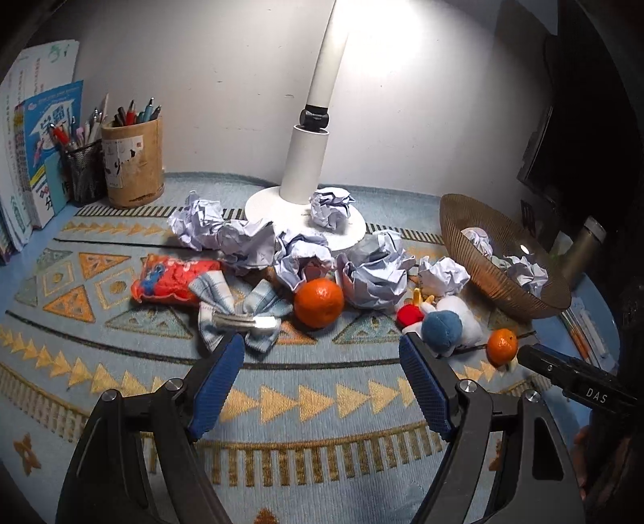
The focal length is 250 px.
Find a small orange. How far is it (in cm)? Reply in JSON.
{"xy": [318, 304], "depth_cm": 18.6}
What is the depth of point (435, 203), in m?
0.435
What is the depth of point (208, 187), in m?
0.343
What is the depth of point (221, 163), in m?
0.347
